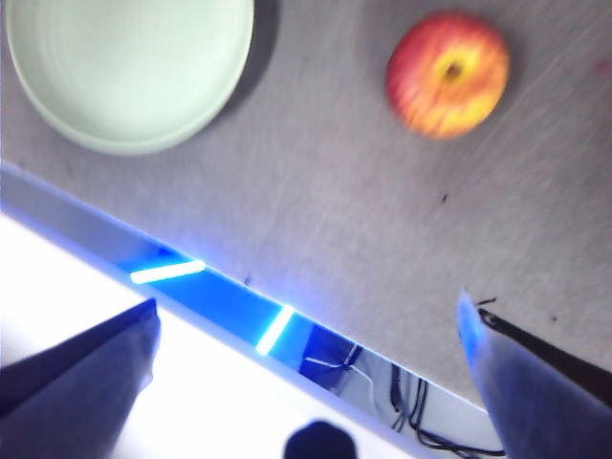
Along the gripper's forward direction, how far do the fingertips have left to the plate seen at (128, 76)? Answer in a sentence. Answer: The remaining forward travel before the fingers are even with the plate is 24.2 cm.
Quick one: lateral offset from the jaws to the plate? Answer in a sentence. Answer: Centering the tool tip on the plate calls for a sideways translation of 14.3 cm to the left.
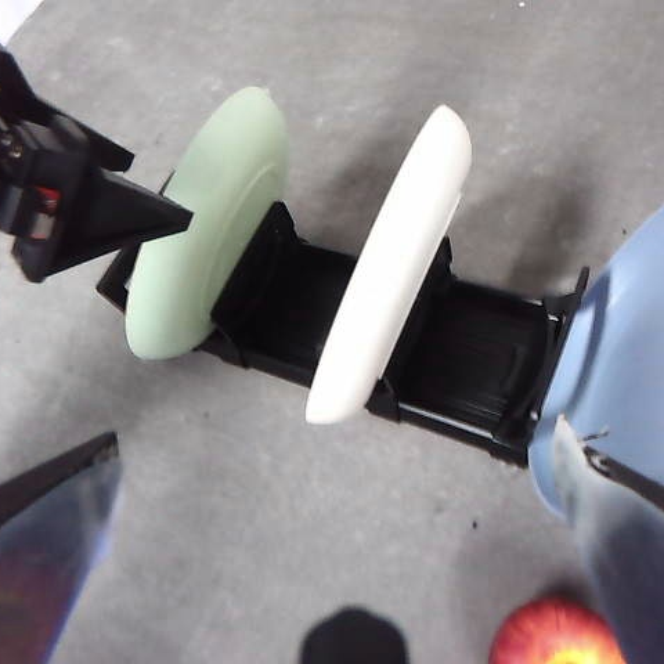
Along the gripper's forward direction, how far do the fingertips have left to the apple seen at (552, 630)? Answer in a sentence. Answer: The remaining forward travel before the fingers are even with the apple seen at (552, 630) is 11.6 cm.
Quick one: lateral offset from the jaws to the apple seen at (552, 630)? Answer in a sentence. Answer: Centering the tool tip on the apple seen at (552, 630) calls for a sideways translation of 10.2 cm to the right.
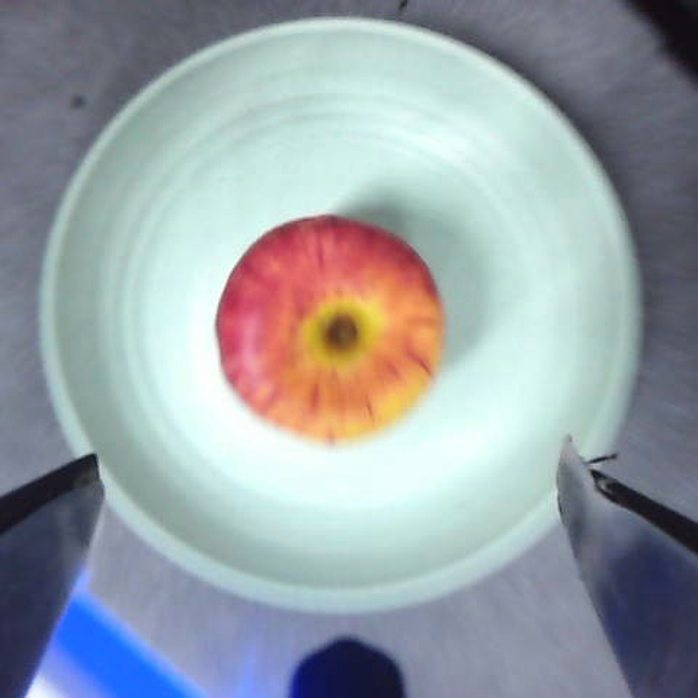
Along the gripper's forward direction, how far do the fingertips have left to the apple? Answer in a sentence. Answer: The remaining forward travel before the fingers are even with the apple is 5.5 cm.
Quick one: lateral offset from the jaws to the green plate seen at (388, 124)? Answer in a sentence. Answer: Centering the tool tip on the green plate calls for a sideways translation of 1.8 cm to the right.
